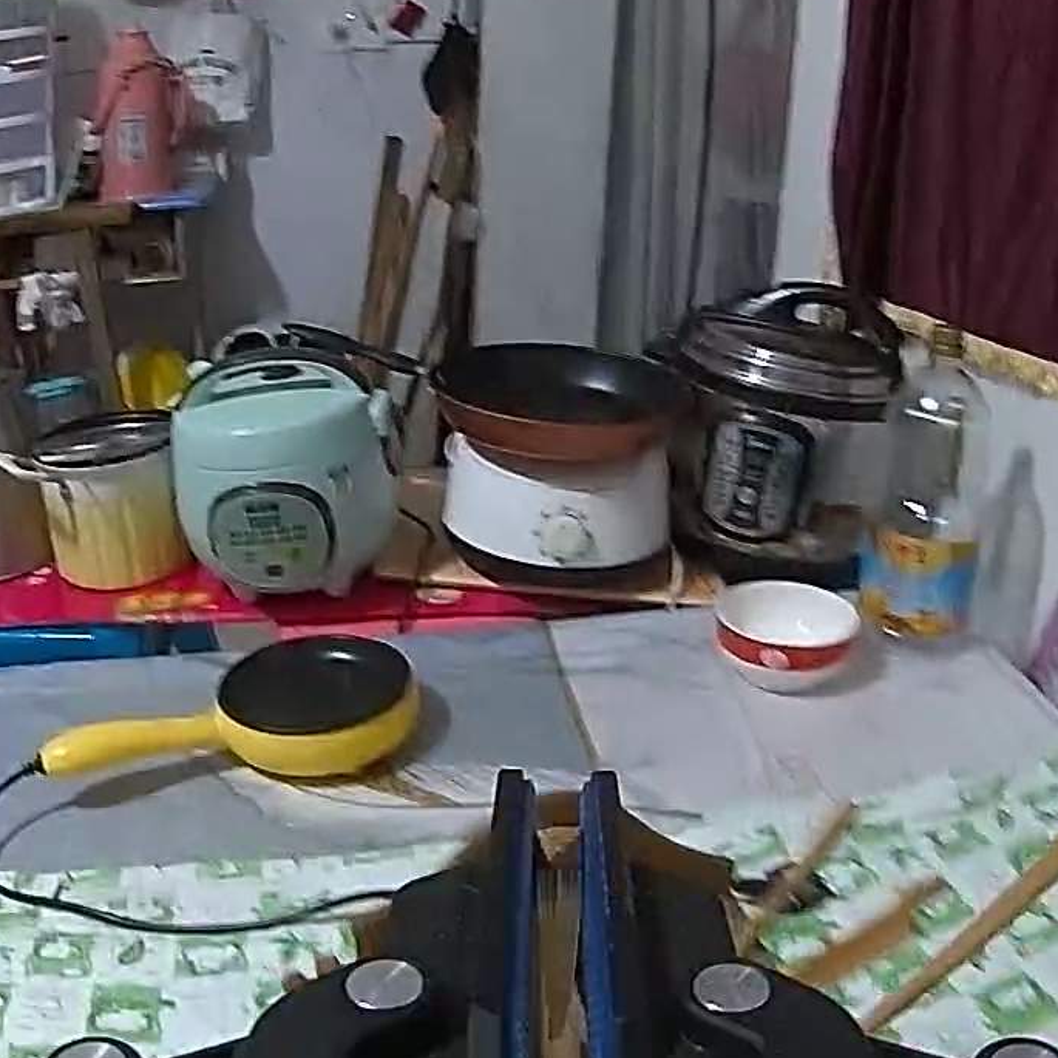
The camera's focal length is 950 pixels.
### Poking the bowl at (786, 627) so it moves away from the image's vertical centre line: left or right side?
a) right
b) left
b)

### Trimming one side off the image so that the pressure cooker stays in, which side goes, the left or right?
a) right
b) left
b)

### To slide the pressure cooker away from the centre of the photo, which side of it should you push on, left or right?
a) left
b) right
a)

